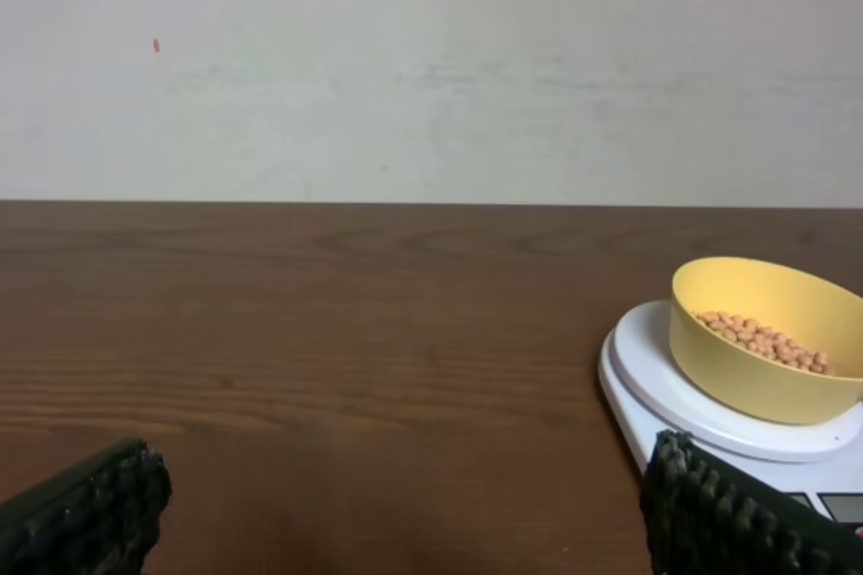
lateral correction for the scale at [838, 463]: Right.
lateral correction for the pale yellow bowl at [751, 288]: Right.
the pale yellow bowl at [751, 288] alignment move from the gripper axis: Right 0.227 m / down 0.079 m.
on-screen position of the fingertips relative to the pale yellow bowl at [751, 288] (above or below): Below.
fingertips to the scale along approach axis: 0.135 m.
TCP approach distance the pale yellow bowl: 0.237 m.
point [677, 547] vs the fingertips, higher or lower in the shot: Lower.
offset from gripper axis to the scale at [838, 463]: Right 0.229 m / down 0.133 m.
